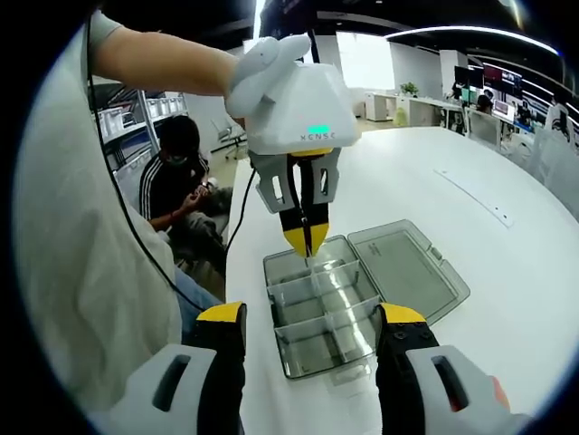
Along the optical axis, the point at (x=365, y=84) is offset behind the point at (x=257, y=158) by 3532 mm.
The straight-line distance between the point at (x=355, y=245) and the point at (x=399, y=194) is 209 mm.
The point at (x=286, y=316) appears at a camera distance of 227 mm.
